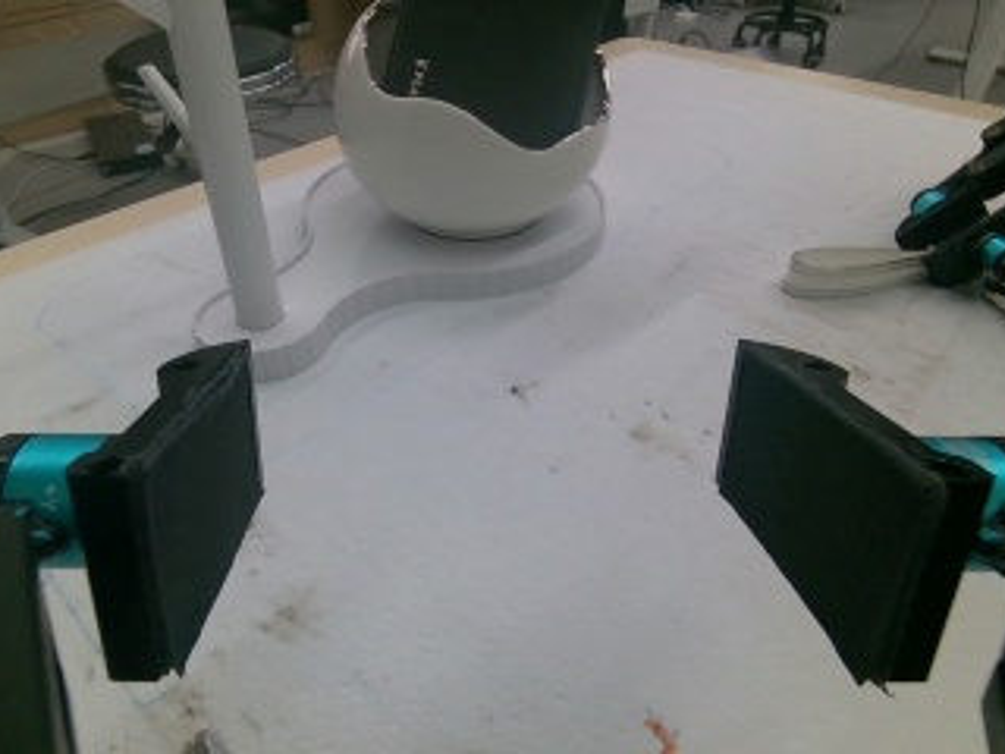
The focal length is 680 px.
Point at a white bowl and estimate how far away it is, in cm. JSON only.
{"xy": [456, 180], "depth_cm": 30.5}
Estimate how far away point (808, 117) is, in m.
0.531
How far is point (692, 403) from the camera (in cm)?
27.2
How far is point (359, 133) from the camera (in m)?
0.309
